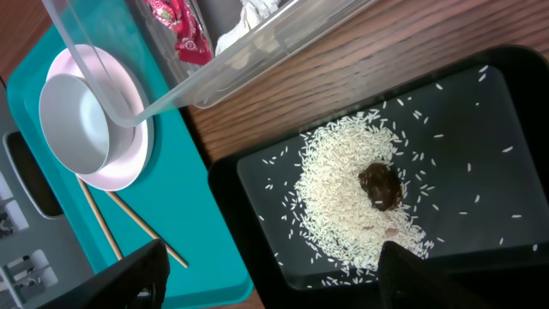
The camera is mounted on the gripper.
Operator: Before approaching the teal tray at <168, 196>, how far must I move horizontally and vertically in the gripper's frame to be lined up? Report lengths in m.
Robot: 0.136 m left / 0.129 m down.
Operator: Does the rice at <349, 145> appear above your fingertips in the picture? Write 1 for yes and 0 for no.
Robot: 1.
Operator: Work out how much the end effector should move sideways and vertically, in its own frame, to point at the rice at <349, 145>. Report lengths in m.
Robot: 0.069 m right / 0.027 m down.
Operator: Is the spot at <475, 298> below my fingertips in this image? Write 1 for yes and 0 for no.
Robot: 1.
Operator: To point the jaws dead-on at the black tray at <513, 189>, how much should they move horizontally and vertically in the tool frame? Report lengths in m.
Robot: 0.186 m right / 0.043 m down.
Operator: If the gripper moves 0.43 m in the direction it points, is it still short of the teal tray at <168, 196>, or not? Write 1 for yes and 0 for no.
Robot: 0
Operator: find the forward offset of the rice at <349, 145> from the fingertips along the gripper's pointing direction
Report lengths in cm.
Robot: 16.1 cm.
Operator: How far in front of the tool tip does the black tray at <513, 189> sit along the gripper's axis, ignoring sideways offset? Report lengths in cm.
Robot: 11.2 cm.
